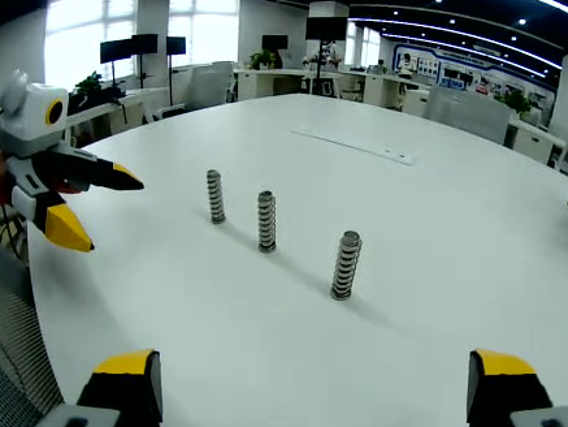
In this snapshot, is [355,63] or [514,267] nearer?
[514,267]

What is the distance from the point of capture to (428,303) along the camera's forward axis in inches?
7.74

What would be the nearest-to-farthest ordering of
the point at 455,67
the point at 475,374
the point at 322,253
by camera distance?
the point at 475,374 < the point at 322,253 < the point at 455,67

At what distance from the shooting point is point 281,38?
15.644ft

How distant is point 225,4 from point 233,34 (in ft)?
2.328

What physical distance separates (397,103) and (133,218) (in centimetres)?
591.2

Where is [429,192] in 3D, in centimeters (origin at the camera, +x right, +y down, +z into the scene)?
(22.2, -3.5, 37.5)

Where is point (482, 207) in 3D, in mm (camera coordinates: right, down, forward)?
(305, -13, 340)

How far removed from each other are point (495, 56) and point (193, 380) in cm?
823.4

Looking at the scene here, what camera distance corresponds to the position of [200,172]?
419mm

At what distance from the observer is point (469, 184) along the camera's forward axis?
41.0 cm

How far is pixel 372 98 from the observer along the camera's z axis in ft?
15.982

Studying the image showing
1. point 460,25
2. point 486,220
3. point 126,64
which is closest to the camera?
point 486,220

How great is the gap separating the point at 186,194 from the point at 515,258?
435 mm

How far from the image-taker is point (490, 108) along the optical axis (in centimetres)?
98.5

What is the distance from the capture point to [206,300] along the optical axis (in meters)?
0.206

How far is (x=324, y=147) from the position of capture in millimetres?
527

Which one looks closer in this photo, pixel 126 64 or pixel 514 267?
pixel 514 267

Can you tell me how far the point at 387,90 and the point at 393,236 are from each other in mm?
5480

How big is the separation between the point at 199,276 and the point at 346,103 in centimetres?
105.0

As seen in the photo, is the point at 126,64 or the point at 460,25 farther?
the point at 460,25

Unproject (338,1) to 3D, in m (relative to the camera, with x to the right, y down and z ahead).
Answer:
(1.000, -4.581, 4.479)

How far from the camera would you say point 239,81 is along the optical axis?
3.927 m
